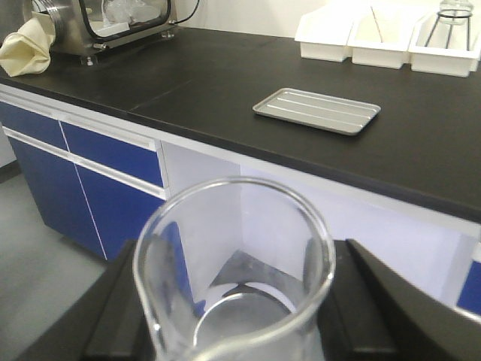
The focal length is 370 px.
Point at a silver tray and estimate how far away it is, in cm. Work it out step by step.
Location: (341, 116)
Endpoints: (262, 100), (369, 121)
Apparent span = √((369 - 262)² + (121 - 100)²) = 109 px
True span ≈ 23.7 cm
Depth = focal length · true span / apparent span = 370 · 23.7 / 109 = 80.4 cm
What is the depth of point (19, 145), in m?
1.34
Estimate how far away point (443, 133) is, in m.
0.69
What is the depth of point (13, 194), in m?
1.96
